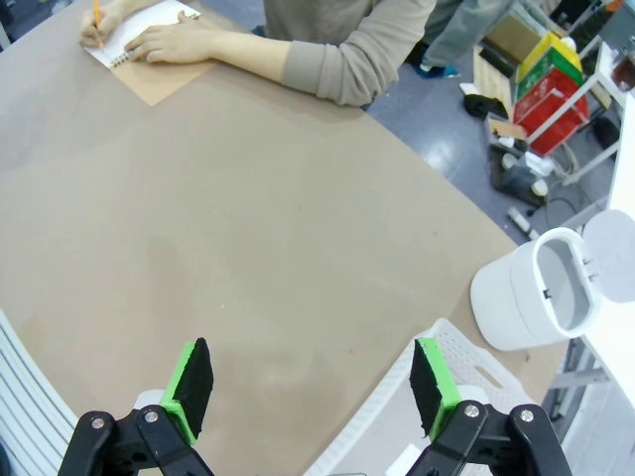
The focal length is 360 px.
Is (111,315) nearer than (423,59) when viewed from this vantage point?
Yes

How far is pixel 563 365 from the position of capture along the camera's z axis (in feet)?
4.849

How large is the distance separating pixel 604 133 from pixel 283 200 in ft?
9.658

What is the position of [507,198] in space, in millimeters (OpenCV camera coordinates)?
(1005, -255, 1721)

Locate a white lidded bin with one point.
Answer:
(530,298)

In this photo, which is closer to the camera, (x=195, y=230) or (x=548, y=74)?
(x=195, y=230)

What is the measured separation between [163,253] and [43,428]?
0.279 metres

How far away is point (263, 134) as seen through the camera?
49.7 cm

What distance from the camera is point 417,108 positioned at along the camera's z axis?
179.3 centimetres

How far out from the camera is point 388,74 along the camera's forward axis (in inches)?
19.85

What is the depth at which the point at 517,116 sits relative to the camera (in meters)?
1.856

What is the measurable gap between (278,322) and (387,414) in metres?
0.173

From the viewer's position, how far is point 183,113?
19.02 inches

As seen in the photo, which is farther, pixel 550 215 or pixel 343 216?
pixel 550 215

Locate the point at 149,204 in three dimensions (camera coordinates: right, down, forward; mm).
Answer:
(-217, -54, 428)

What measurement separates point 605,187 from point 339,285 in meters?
2.599

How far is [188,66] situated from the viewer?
51.4 centimetres

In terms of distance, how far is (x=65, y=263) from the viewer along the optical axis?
38.1 cm
